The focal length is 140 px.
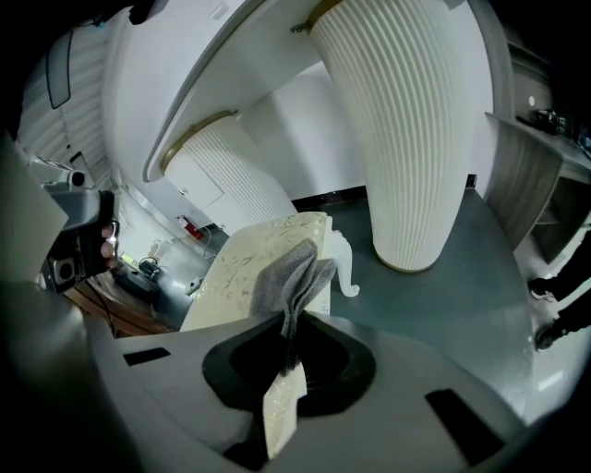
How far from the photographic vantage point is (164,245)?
3.476m

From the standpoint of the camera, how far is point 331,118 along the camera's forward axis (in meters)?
0.521

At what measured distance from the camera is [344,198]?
86.1 cm

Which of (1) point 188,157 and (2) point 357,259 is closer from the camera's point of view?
(1) point 188,157

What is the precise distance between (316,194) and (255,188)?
0.483 metres

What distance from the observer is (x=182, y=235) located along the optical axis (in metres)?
2.583

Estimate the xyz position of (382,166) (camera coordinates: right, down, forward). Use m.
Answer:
(0.188, -0.156, 0.249)

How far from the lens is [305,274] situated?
11.1 cm

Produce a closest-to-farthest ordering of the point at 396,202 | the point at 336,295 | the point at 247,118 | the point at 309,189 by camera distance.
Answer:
the point at 396,202 < the point at 336,295 < the point at 247,118 < the point at 309,189

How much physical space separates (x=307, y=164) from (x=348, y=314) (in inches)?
30.87

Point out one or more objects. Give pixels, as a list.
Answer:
- cloth (290, 268)

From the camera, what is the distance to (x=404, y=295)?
404 millimetres

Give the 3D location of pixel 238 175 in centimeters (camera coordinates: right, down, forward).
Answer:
(-21.1, -24.1, 48.0)

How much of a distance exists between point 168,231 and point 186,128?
3.751 metres

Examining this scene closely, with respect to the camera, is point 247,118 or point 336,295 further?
point 247,118

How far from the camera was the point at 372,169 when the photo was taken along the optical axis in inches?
11.03

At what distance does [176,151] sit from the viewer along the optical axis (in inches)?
13.38

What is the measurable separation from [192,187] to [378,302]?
0.816m
